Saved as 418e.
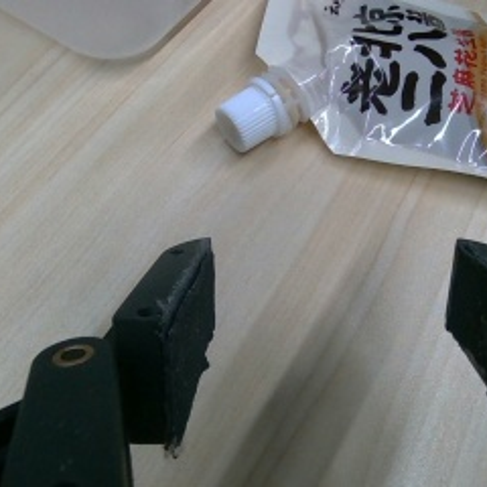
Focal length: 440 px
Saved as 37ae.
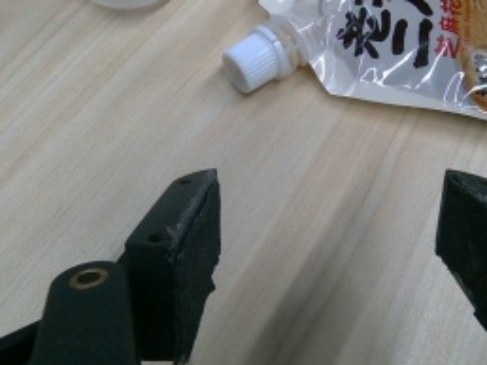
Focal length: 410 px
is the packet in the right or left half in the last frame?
right
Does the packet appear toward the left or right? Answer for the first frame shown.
right
